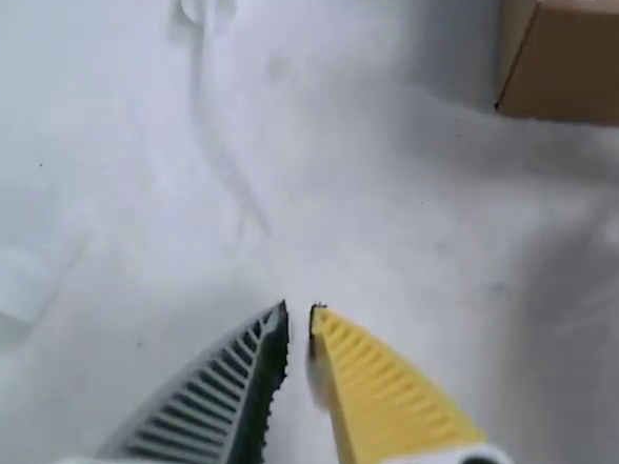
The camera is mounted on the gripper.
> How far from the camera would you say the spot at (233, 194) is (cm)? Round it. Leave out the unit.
21
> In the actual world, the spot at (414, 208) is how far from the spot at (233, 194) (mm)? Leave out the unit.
80
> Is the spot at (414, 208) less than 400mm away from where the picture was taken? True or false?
true
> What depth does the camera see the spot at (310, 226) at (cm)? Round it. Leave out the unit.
20
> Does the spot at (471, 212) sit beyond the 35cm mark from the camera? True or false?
false
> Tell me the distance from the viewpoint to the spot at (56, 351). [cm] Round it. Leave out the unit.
20
